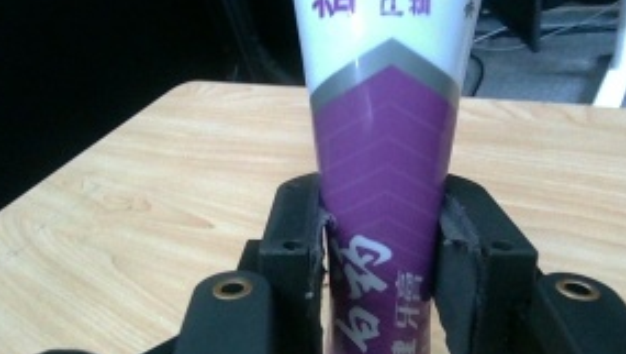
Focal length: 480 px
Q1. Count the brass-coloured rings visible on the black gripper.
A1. Two rings

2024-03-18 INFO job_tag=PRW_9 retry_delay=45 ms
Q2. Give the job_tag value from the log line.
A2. PRW_9

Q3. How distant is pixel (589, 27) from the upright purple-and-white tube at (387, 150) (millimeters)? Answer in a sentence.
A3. It comes to 2044 mm.

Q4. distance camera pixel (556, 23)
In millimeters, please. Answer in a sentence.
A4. I'd say 1855 mm.

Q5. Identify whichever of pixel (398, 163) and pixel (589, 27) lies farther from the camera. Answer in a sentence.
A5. Pixel (589, 27) is further.

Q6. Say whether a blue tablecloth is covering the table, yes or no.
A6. No, it isn't

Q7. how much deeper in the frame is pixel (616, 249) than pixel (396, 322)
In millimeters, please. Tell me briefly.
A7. About 152 mm.

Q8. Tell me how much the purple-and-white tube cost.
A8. I can't tell the tube's price from the photo.

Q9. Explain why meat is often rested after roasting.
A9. Resting lets the juices settle back into the meat, so less runs out when it is sliced.

